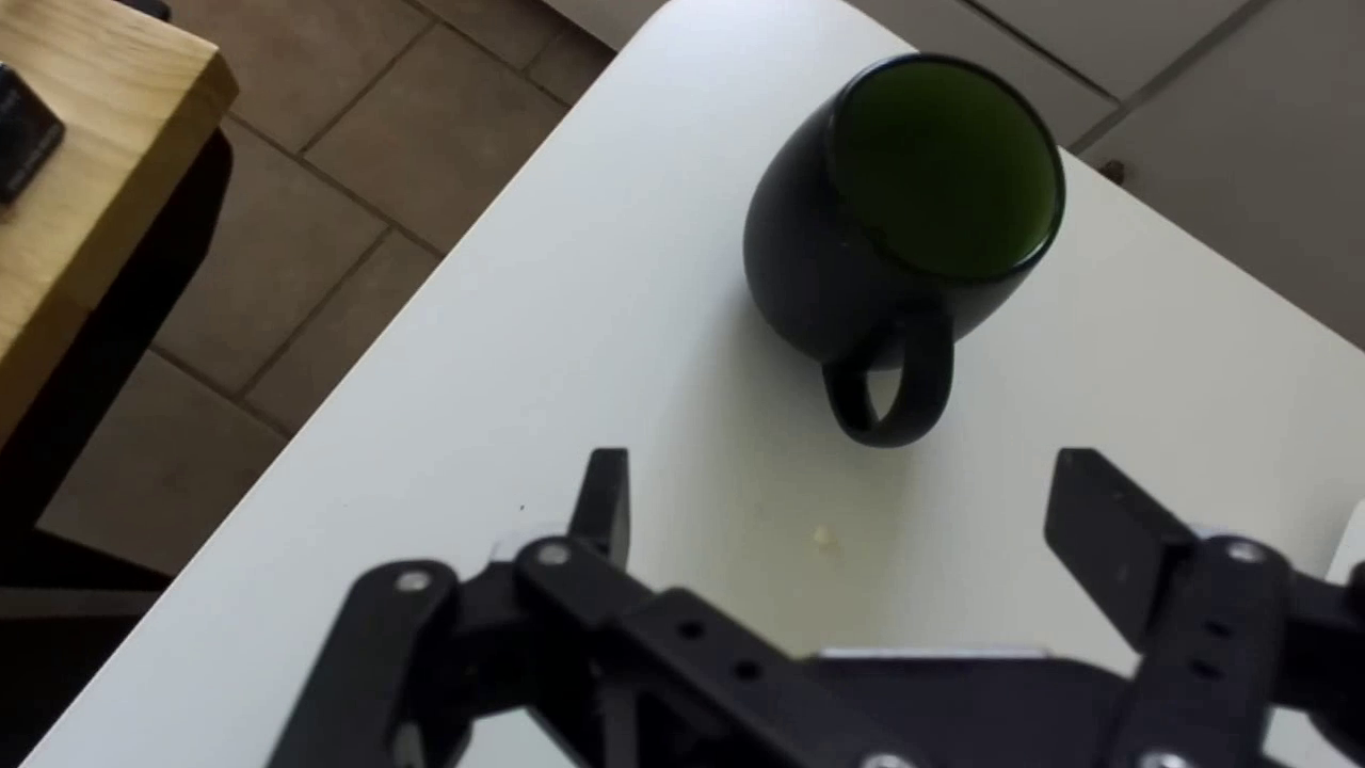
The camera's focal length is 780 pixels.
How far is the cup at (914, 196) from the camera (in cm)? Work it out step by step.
Physical span ≈ 12.2 cm
Endpoints: (811, 357), (993, 74)
Span in the image = √((993 − 811)² + (357 − 74)²) = 336 px
Depth = focal length × physical span / span in the image = 780 × 12.2 / 336 = 28.3 cm
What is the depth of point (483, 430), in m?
0.315
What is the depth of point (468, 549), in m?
0.302
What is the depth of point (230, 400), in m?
0.982
